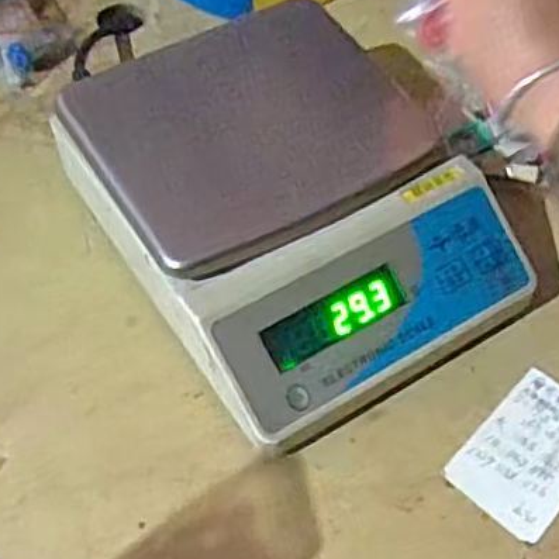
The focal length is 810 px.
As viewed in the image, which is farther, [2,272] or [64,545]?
[2,272]

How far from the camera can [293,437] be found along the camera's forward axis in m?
0.407

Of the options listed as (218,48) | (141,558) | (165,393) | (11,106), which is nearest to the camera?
(141,558)

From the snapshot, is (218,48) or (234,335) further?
(218,48)

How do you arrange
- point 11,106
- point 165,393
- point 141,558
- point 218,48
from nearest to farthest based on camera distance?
point 141,558 → point 165,393 → point 218,48 → point 11,106

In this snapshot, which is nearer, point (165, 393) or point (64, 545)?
point (64, 545)

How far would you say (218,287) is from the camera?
0.416 metres

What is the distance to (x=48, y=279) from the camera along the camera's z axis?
49.7cm

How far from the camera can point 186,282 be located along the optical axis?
415mm

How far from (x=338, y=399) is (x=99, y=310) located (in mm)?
159

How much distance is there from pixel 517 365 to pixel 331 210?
0.456 feet

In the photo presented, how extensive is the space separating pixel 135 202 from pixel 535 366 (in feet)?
0.792

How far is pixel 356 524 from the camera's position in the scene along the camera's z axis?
40.1 centimetres

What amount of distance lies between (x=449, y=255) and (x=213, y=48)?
18.7 cm

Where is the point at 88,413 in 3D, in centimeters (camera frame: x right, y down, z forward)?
(-10.5, 7.3, 44.2)

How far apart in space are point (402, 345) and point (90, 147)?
20.4 centimetres

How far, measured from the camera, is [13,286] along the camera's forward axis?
19.46 inches

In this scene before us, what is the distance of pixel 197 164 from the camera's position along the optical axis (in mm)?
454

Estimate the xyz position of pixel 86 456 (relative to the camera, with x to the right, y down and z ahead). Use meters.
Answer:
(-0.102, 0.094, 0.425)

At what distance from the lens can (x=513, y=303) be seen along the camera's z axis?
457 millimetres

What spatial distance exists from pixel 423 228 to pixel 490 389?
9.9 centimetres

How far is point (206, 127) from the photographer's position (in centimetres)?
46.7

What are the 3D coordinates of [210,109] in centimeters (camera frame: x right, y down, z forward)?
(-3.9, -9.6, 47.4)
